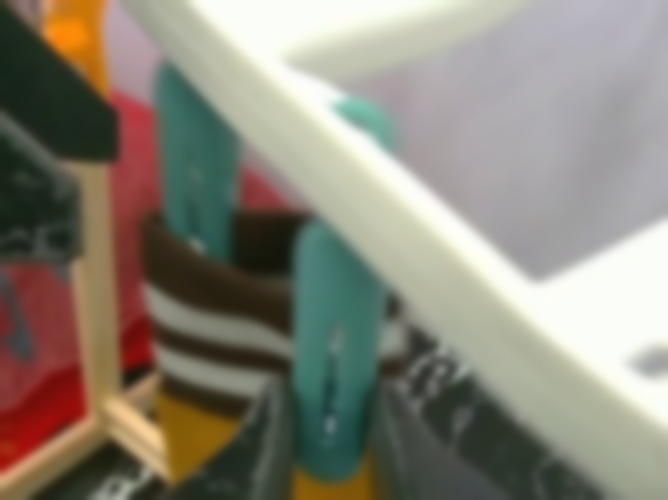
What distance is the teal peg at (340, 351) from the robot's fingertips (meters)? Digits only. 0.023
